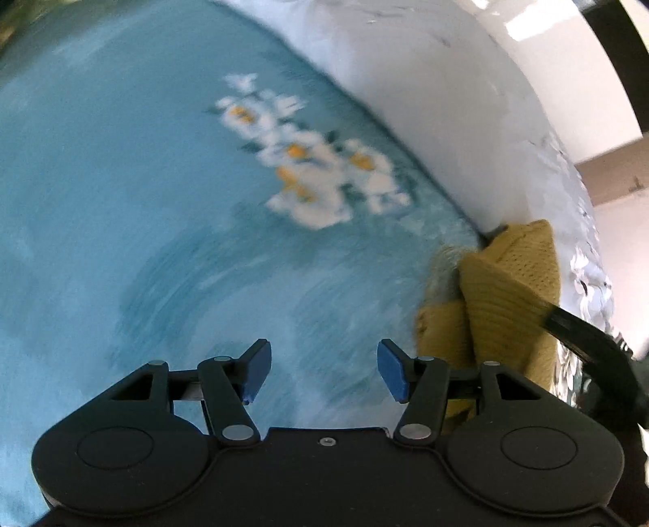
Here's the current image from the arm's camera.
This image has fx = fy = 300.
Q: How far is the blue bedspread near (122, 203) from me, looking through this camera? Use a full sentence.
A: From the viewpoint of this photo, the blue bedspread near (122, 203) is 16.1 centimeters away.
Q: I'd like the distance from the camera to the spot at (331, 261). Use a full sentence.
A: Looking through the camera, the spot at (331, 261) is about 23.5 centimeters away.
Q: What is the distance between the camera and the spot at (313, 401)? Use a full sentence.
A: In this image, the depth of the spot at (313, 401) is roughly 19.7 centimeters.
